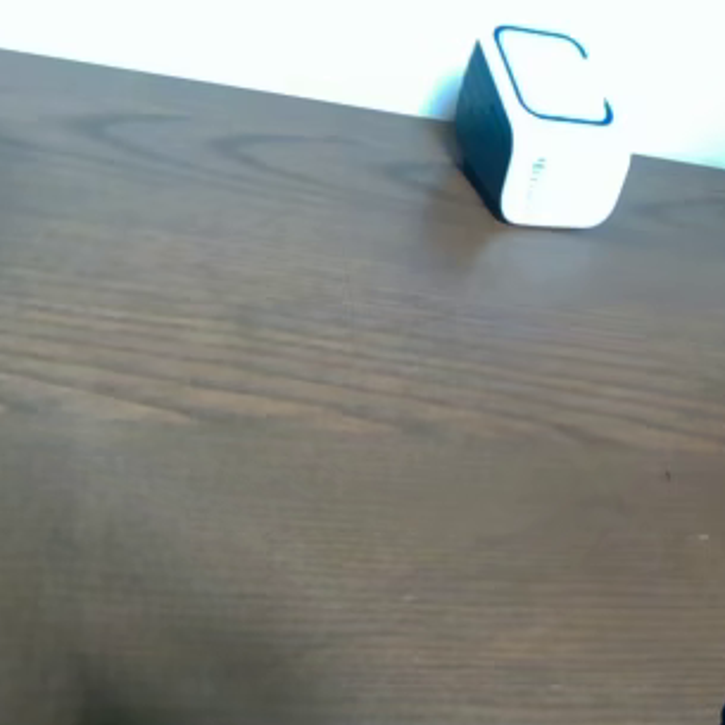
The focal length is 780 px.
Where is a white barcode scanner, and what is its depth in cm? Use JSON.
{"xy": [540, 122], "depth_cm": 46.7}
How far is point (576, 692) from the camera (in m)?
0.268
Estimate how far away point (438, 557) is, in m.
0.297
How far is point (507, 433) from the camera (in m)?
0.357
